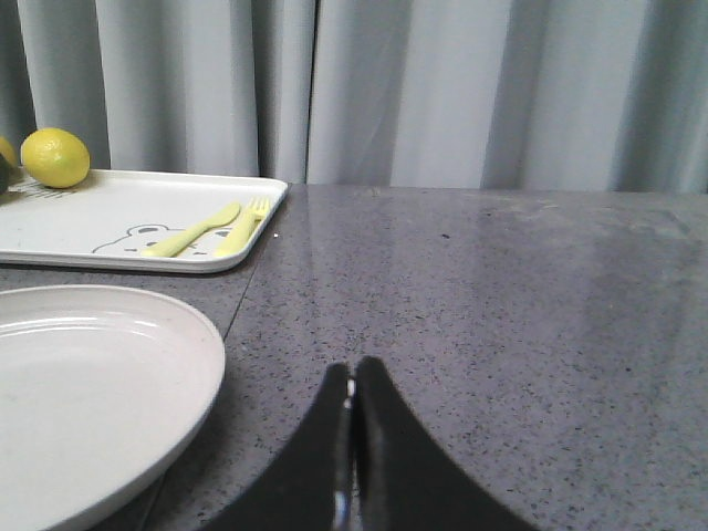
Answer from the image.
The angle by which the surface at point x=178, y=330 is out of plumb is 37°.
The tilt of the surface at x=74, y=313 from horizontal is 40°.
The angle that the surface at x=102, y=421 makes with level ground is 2°.
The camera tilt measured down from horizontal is 23°.
